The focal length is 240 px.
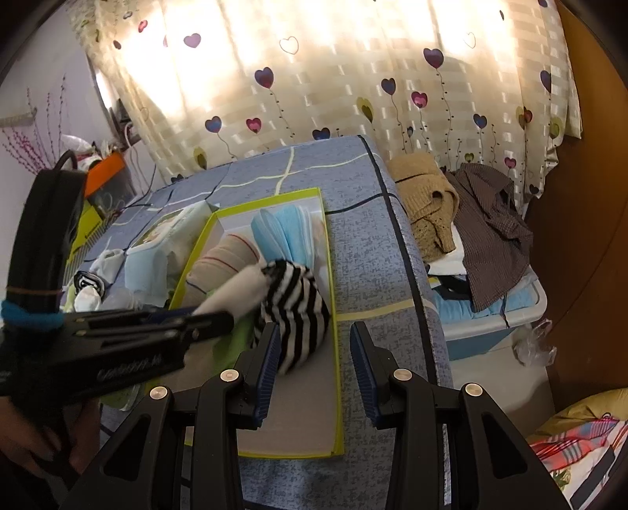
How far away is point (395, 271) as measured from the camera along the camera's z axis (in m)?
0.204

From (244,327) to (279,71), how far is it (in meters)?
0.612

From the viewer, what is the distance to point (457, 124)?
531 mm

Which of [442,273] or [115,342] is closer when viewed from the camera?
[115,342]

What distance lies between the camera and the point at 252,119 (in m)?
0.564

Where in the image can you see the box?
[333, 353]

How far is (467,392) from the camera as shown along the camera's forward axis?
0.062m

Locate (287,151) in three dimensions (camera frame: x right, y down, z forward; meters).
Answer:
(-0.063, -0.276, 0.532)

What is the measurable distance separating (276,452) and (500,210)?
2.433ft

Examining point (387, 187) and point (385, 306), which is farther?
point (387, 187)

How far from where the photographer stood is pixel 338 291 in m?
0.215

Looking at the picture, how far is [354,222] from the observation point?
0.274 m

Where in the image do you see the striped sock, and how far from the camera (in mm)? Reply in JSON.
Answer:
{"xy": [294, 306], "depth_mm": 173}

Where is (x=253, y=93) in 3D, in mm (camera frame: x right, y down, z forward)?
(-161, -468, 518)

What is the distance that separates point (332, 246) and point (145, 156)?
850 millimetres

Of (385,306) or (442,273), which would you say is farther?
(442,273)

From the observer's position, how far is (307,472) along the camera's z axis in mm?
114

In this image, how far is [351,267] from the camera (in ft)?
0.752

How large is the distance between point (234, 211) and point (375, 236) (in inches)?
7.46
